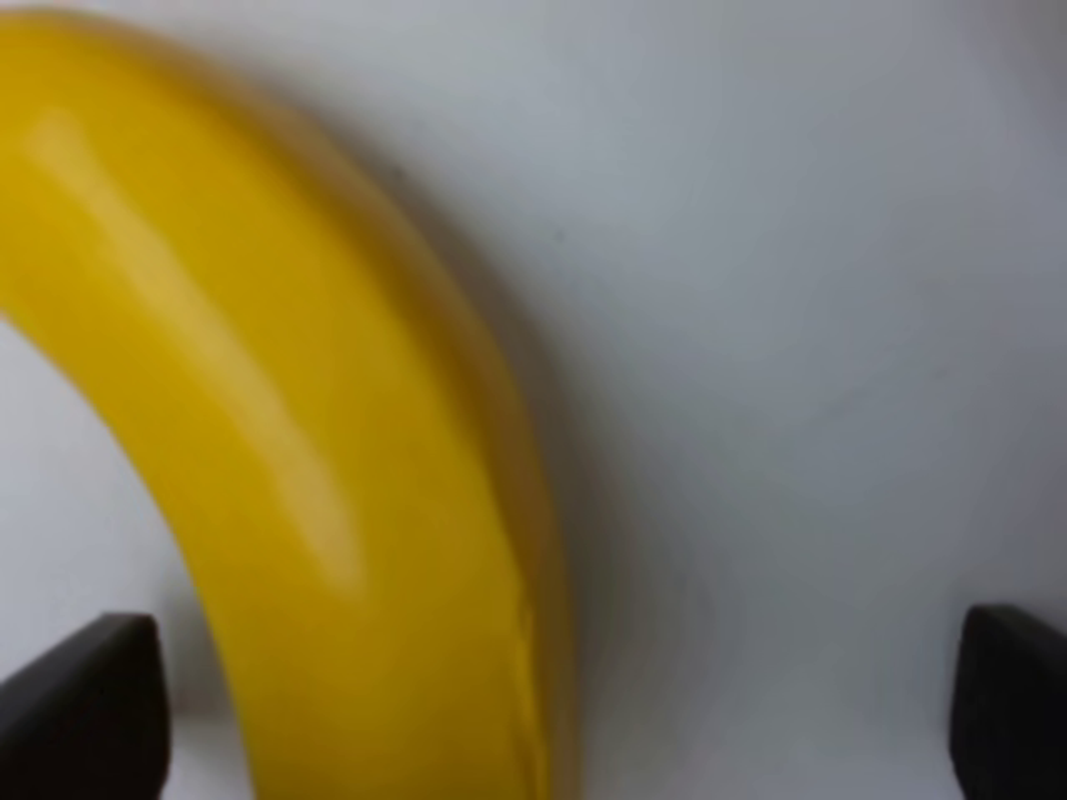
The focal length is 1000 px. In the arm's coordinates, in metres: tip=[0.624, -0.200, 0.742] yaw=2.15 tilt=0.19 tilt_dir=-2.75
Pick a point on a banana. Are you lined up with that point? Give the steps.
Banana: at (312, 407)
Spot straight below the gripper: (571, 663)
Error right in the image ≈ -0.024 m
Error up in the image ≈ 0.036 m
Image right, in the arm's axes = (cos(yaw), sin(yaw)) = (cos(2.15), sin(2.15)) = (-0.547, 0.837)
Image up, in the arm's axes = (-sin(yaw), cos(yaw)) = (-0.837, -0.547)
Move = error right × image right + error up × image up = -0.024 × (-0.547, 0.837) + 0.036 × (-0.837, -0.547) = (-0.017, -0.040) m
New position = tip + move = (0.624, -0.200) + (-0.017, -0.040) = (0.607, -0.240) m
Distance to move = √((-0.017)² + (-0.040)²) = 0.043 m
Lined up (within 0.02 m)? 0.043 ≥ 0.02, so no
